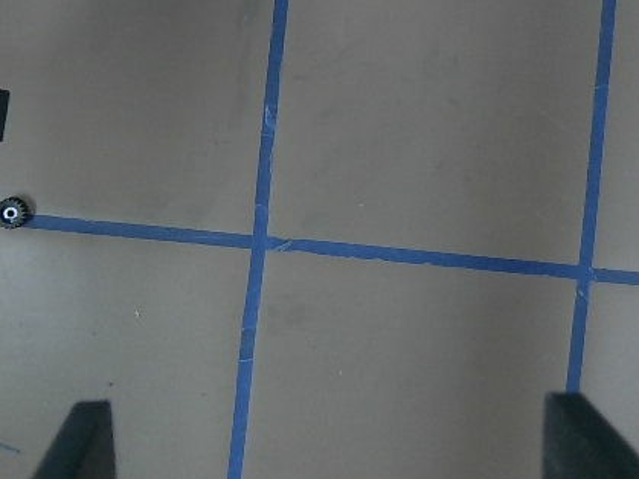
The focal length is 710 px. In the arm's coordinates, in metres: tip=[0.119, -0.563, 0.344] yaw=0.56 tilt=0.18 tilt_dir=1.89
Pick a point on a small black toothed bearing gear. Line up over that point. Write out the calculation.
Small black toothed bearing gear: pixel (12, 211)
Going straight down, the gripper lands at: (270, 269)
Offset right in the image: about -0.178 m
Offset up in the image: about 0.046 m
Image right, in the arm's axes = (cos(yaw), sin(yaw)) = (cos(0.56), sin(0.56)) = (0.847, 0.531)
Image up, in the arm's axes = (-sin(yaw), cos(yaw)) = (-0.531, 0.847)
Move = offset right * image right + offset up * image up = -0.178 * (0.847, 0.531) + 0.046 * (-0.531, 0.847) = (-0.175, -0.056) m
Target = tip + move = (0.119, -0.563) + (-0.175, -0.056) = (-0.056, -0.619) m
Distance to move = sqrt((-0.175)^2 + (-0.056)^2) = 0.184 m
Lined up before moving (within 0.02 m)? 0.184 >= 0.02, so no
